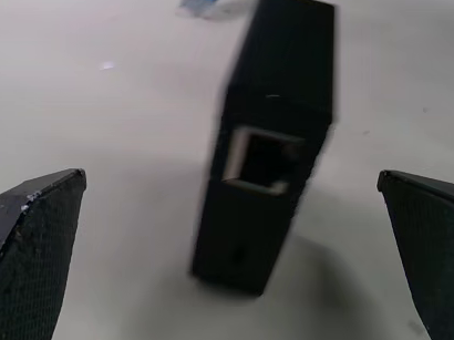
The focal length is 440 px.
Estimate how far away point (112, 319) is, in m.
0.10
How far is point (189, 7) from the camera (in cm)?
20.8
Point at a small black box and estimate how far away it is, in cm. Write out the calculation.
Pixel: (277, 111)
Opposite edges: (219, 131), (316, 156)
Apparent size = √((316 - 219)² + (156 - 131)²) = 100 px
Physical size ≈ 1.9 cm
Distance = focal length · physical size / apparent size = 440 · 1.9 / 100 = 8.4 cm
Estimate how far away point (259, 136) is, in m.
0.08
